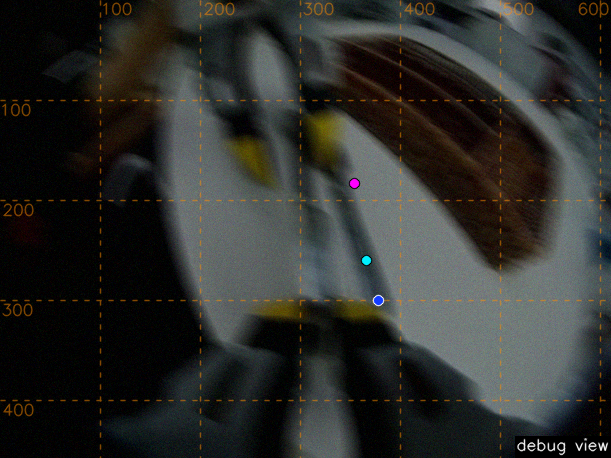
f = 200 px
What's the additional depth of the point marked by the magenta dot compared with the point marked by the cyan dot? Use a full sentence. How much farther the point marked by the magenta dot is than the point marked by the cyan dot from the camera: 0.029 m.
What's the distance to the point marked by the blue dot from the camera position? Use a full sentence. The scene depth at the point marked by the blue dot is 0.123 m.
